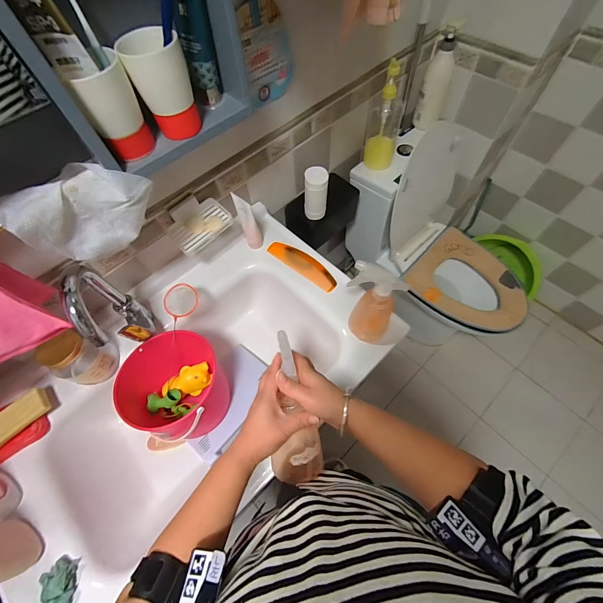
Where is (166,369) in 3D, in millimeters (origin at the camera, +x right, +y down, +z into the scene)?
(-297, 149, 653)

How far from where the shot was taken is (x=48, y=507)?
53.2 centimetres

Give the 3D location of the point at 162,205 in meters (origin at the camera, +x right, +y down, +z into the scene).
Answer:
(-0.284, -0.196, 0.608)

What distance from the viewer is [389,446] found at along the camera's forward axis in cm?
35.1

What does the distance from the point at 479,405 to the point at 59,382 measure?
154.1 cm

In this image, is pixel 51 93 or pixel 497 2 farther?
pixel 497 2

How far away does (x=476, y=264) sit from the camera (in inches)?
46.57

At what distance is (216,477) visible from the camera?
356 millimetres

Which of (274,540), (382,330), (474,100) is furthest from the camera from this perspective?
(474,100)

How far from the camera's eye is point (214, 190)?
0.665 metres

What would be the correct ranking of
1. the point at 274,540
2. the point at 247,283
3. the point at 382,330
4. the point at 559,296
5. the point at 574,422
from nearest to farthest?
the point at 274,540, the point at 382,330, the point at 247,283, the point at 574,422, the point at 559,296

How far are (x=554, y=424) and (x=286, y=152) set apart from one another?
1.504m

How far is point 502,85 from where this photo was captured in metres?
0.855

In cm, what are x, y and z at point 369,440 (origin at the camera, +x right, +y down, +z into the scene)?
(8.3, 16.9, 36.0)

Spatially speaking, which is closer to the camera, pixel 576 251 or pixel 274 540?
pixel 274 540

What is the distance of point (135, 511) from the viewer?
1.872ft

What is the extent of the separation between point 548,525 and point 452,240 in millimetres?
1100

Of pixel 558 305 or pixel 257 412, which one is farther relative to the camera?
pixel 558 305

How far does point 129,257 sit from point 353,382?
0.527 m

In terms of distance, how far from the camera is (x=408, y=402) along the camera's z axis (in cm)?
132.4

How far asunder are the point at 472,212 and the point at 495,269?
0.442 meters

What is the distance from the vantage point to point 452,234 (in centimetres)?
117.7

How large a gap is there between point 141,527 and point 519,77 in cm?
139.6
